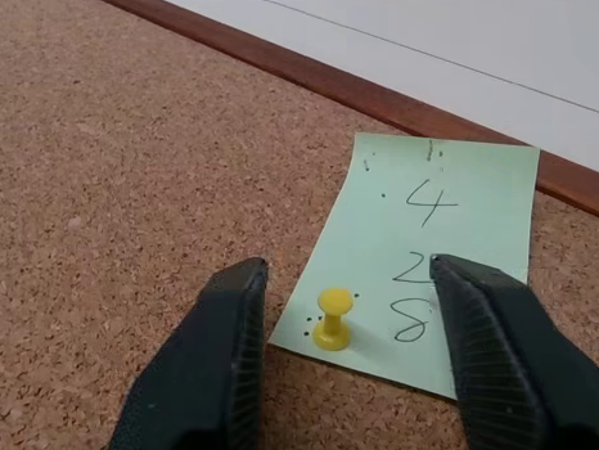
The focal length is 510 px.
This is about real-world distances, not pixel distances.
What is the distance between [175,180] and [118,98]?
0.179 feet

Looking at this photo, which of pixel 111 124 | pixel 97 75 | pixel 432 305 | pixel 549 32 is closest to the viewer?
pixel 432 305

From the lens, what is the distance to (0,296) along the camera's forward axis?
4.35 inches

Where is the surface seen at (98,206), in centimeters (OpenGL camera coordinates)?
(-5.3, 0.5, -13.4)

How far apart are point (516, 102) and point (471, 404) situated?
0.545 ft

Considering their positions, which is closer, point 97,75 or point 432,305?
point 432,305

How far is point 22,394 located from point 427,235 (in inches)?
3.75

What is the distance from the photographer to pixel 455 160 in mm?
145

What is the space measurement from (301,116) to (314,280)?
0.07m

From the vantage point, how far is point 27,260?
0.389 feet

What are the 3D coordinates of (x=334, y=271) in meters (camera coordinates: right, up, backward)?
(0.008, -0.011, -0.118)

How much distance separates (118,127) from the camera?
163mm

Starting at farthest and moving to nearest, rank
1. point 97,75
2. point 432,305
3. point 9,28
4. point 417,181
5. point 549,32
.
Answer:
point 549,32 → point 9,28 → point 97,75 → point 417,181 → point 432,305

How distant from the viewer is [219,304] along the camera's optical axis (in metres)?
0.07

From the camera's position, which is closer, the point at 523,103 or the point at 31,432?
the point at 31,432

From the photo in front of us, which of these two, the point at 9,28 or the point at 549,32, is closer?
the point at 9,28

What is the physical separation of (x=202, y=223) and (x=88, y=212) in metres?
0.03

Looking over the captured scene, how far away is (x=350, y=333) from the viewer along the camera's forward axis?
4.15 inches

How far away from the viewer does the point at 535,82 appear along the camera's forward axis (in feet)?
0.74

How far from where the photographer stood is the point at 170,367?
6.5 centimetres

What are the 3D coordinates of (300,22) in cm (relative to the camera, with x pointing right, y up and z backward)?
(0.0, 10.7, -26.9)

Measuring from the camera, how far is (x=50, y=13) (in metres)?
0.23

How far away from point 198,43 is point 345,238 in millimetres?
130
